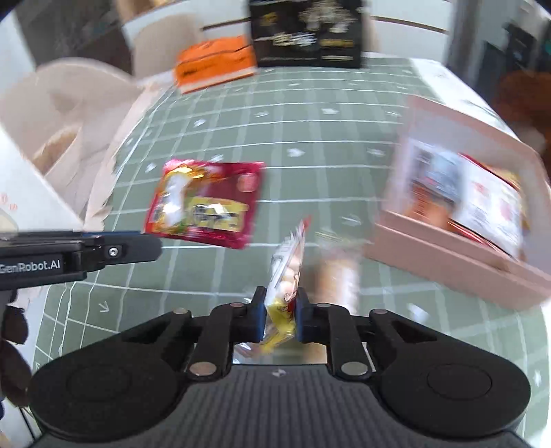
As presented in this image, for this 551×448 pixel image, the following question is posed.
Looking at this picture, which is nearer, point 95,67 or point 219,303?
point 219,303

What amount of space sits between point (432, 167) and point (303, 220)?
0.160m

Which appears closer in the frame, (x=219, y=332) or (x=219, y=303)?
(x=219, y=332)

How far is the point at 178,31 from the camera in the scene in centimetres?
87.5

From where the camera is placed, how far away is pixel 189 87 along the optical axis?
43.9 cm

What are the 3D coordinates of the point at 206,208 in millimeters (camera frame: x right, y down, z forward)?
(-74, -25, 258)

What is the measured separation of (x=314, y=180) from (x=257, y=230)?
0.087 meters

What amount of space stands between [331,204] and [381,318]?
0.624 feet

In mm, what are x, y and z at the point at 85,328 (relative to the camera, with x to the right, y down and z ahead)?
(-211, 105, 209)

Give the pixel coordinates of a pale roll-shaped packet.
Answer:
[339, 276]

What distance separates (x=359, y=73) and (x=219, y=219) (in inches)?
16.32

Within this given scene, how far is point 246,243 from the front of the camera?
0.247 metres

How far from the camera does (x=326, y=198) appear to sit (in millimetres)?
265

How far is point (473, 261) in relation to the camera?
15.7cm

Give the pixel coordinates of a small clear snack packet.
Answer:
[288,272]

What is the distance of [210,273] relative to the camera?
0.769 ft

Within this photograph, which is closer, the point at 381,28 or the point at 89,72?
the point at 89,72

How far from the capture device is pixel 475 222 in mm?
185

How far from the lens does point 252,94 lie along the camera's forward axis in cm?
40.2
